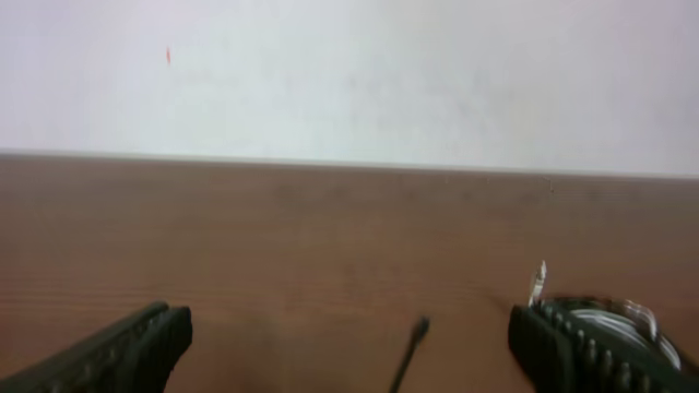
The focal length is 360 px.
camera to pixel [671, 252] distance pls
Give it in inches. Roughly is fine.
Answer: roughly 18 inches
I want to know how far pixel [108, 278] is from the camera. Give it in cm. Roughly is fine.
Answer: roughly 35 centimetres
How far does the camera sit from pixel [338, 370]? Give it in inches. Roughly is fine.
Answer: roughly 11 inches
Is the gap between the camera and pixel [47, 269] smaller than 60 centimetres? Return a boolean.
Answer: true
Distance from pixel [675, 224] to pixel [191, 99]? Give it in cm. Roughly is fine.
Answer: roughly 77 centimetres
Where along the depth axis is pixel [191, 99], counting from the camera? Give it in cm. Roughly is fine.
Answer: roughly 55 centimetres
